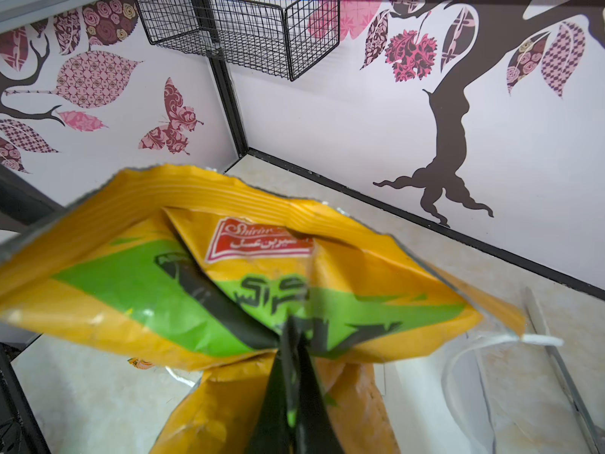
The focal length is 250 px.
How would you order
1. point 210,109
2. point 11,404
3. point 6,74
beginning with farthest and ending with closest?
point 210,109 > point 11,404 > point 6,74

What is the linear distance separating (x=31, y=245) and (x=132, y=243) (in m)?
0.020

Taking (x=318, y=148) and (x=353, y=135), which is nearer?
(x=353, y=135)

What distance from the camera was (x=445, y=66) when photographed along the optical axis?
0.424 meters

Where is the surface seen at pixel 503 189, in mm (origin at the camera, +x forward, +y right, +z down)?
(505, 387, -69)

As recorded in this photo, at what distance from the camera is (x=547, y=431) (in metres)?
0.382

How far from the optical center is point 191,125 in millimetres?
687

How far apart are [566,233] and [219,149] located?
0.852 meters

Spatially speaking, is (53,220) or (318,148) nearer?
(53,220)

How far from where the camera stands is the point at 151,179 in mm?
68

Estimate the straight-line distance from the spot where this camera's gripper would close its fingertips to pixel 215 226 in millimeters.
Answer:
55

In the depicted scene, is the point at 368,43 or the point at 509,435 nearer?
the point at 509,435

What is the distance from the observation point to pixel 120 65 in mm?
500

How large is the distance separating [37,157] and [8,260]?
0.609 m

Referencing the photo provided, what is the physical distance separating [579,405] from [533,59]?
458mm

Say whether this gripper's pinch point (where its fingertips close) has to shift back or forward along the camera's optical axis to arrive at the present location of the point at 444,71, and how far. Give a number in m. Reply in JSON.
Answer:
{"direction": "forward", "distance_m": 0.333}

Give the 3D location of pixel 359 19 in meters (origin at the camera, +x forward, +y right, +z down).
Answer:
(0.443, 0.100, -0.347)

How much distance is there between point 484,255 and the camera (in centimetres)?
54.5

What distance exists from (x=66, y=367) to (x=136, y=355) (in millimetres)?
604

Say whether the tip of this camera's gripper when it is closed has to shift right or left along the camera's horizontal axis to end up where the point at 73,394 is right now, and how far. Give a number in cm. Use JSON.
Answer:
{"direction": "left", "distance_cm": 40.0}

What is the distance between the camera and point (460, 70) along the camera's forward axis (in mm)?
417

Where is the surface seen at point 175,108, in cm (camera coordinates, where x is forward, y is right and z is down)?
(63.3, -33.0, -28.8)

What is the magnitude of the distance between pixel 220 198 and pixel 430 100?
1.701 ft

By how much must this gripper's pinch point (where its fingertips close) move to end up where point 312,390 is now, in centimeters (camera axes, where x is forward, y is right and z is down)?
(-2.4, 0.8, -0.4)

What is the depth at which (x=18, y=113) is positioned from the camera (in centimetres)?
41.0

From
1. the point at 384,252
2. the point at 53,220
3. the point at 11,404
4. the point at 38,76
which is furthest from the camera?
the point at 11,404

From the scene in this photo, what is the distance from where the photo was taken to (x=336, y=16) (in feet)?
1.474
